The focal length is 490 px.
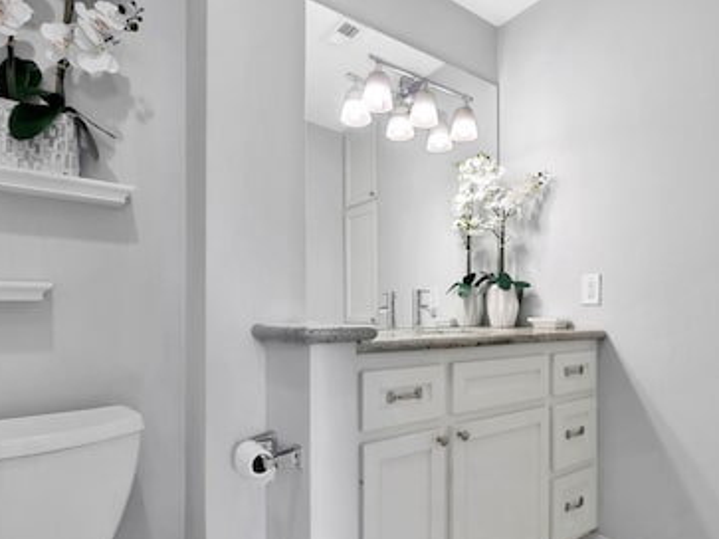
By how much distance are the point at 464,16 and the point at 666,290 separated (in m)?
1.56

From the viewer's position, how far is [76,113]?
1394mm

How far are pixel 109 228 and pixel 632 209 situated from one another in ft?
5.85

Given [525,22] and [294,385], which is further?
[525,22]

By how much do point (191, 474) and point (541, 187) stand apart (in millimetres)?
1774

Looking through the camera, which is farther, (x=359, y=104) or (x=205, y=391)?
(x=359, y=104)

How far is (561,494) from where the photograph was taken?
1.68 m

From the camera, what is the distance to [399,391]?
1.31 metres

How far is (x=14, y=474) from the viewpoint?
43.0 inches

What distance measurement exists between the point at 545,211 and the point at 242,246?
1.38 meters

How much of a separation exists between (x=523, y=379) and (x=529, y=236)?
0.82 m

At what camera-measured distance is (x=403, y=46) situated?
213 cm

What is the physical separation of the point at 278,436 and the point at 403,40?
1.67 meters

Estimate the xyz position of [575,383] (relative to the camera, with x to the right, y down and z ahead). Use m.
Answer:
(0.84, 0.45, 1.77)

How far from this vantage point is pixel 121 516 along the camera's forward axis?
1.28 meters

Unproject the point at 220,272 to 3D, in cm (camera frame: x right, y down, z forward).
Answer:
(-37, 2, 139)

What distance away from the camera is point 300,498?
1.16 m

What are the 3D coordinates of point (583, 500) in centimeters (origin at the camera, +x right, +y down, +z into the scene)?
(89, 91, 175)

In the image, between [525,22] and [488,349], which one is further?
[525,22]

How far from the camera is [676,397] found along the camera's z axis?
5.29 feet

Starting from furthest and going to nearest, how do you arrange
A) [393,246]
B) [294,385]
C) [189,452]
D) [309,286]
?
[393,246] → [309,286] → [189,452] → [294,385]

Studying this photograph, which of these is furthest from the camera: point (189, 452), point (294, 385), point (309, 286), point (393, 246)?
point (393, 246)

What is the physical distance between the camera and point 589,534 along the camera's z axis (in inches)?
72.2
